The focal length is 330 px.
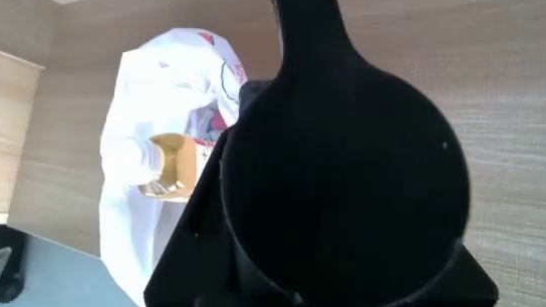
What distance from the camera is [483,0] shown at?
1.139 feet

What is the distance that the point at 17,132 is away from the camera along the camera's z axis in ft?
2.139

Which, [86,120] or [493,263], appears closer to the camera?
[493,263]

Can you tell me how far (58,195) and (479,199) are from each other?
637 millimetres

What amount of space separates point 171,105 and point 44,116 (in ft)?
1.293

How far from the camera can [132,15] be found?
59.7 centimetres

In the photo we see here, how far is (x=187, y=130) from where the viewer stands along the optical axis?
443mm

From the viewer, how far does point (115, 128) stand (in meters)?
0.402

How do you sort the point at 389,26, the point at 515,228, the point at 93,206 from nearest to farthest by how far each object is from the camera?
the point at 515,228 → the point at 389,26 → the point at 93,206

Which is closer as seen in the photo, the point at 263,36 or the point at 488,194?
the point at 488,194

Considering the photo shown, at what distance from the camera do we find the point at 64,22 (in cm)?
69.0

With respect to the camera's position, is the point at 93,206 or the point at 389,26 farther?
the point at 93,206

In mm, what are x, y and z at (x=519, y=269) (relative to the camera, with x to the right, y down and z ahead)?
(214, 101, 285)

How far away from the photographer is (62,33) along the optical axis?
27.00 inches

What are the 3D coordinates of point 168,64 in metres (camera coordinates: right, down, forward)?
(-0.123, -0.104, 0.378)

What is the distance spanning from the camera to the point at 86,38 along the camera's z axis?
2.128 feet

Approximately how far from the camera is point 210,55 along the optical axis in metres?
0.358

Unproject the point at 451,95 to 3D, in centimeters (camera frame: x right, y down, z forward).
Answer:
(18.4, -6.0, 33.9)

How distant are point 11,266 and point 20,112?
128.5 centimetres

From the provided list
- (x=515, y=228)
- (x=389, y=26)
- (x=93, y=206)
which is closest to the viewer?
(x=515, y=228)

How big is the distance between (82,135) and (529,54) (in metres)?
0.652

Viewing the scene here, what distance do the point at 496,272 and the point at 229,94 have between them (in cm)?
30.2

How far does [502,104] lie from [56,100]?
0.733 meters
